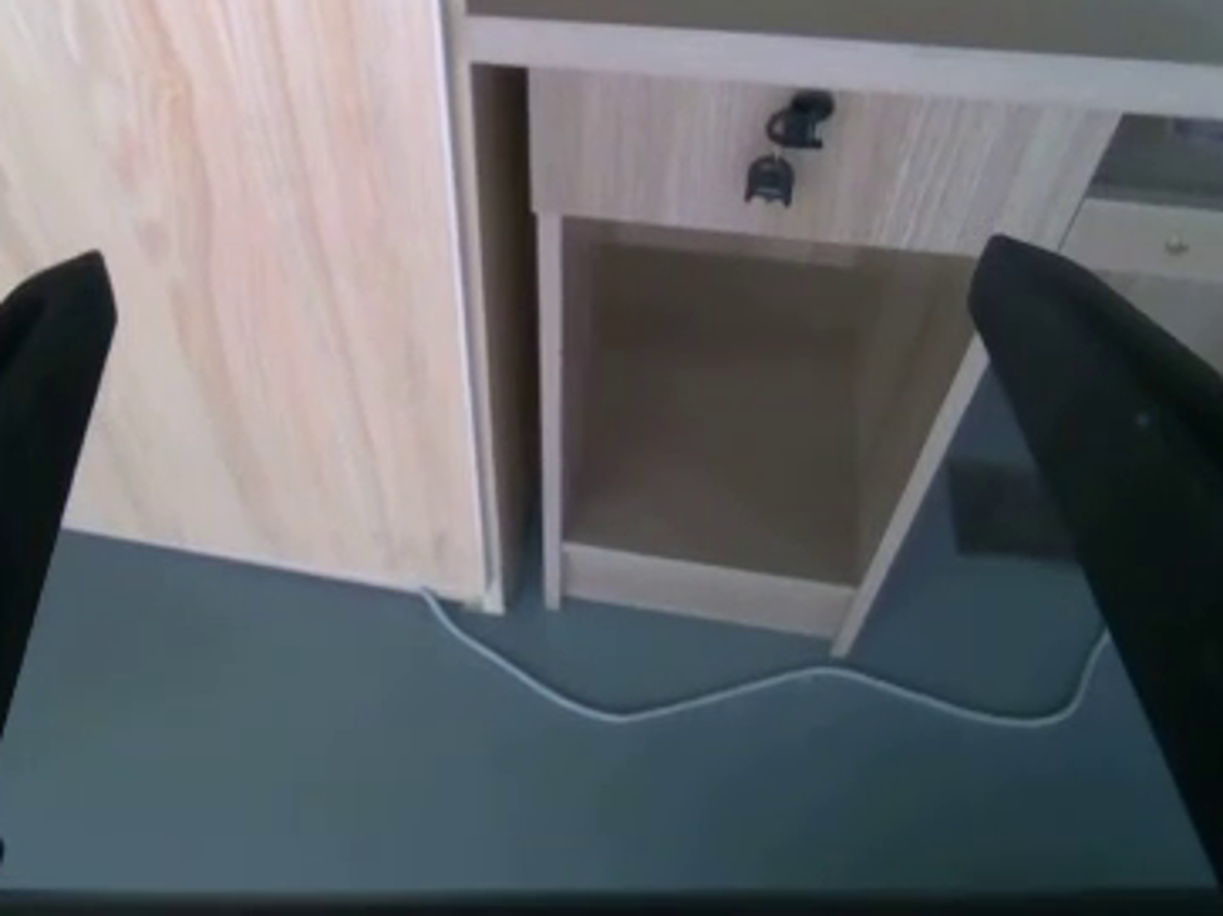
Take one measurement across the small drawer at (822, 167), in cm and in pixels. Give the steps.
Real size ≈ 27.5 cm
Opposite edges: (535, 145), (1082, 187)
Size in the image = √((1082 − 535)² + (187 − 145)²) = 549 px
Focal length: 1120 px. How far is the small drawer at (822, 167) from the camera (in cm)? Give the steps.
Distance = focal length × real size / size in the image = 1120 × 27.5 / 549 = 56.1 cm
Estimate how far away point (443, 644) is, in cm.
104.6
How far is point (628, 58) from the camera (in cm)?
53.9
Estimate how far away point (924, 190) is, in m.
0.58
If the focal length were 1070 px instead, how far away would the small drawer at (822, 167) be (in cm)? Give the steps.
Distance = focal length × real size / size in the image = 1070 × 27.5 / 549 = 53.6 cm
